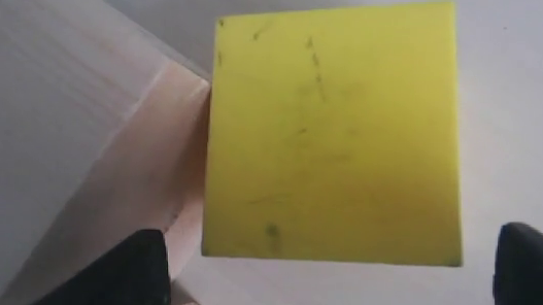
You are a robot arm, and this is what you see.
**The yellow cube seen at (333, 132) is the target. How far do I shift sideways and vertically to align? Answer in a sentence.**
Relative to where the gripper currently aims, the yellow cube seen at (333, 132) lies 0 cm to the right and 3 cm up.

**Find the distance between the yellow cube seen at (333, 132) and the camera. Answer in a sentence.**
The yellow cube seen at (333, 132) appears at a camera distance of 12 cm.

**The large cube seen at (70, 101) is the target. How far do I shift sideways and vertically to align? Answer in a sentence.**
Depth aside, aligning with the large cube seen at (70, 101) needs a move of 6 cm to the left and 4 cm up.

